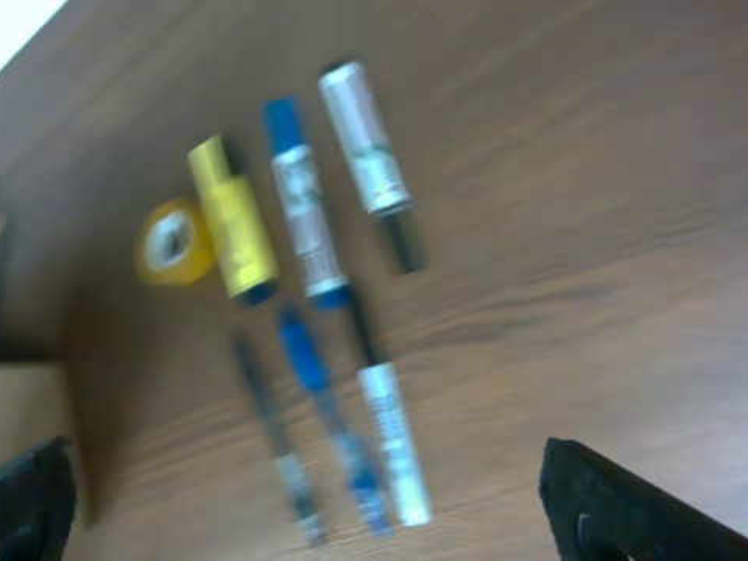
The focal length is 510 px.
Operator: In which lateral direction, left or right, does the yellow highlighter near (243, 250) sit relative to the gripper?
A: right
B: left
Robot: B
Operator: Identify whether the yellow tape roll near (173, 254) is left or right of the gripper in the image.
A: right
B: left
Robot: B
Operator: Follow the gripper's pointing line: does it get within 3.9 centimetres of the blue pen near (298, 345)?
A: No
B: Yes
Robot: A
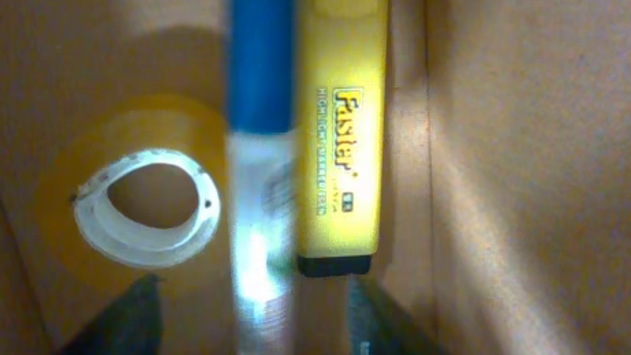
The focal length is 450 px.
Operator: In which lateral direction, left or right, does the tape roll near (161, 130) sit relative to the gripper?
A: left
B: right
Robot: A
